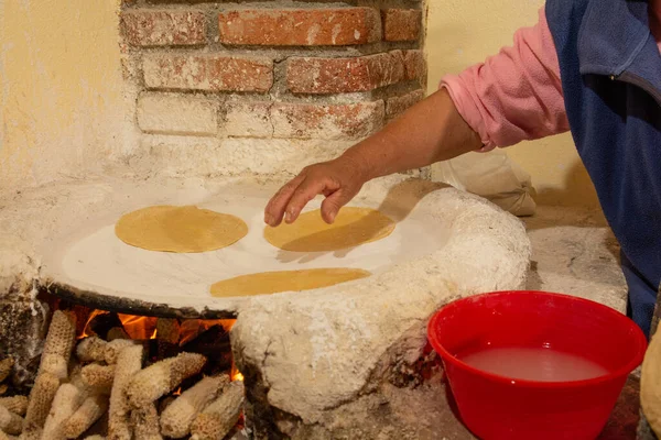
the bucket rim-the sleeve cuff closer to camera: the bucket rim
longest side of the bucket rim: 0.21 metres
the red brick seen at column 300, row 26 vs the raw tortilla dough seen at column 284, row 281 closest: the raw tortilla dough
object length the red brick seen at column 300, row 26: 0.24 metres
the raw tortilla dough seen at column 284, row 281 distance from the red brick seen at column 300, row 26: 0.48 metres
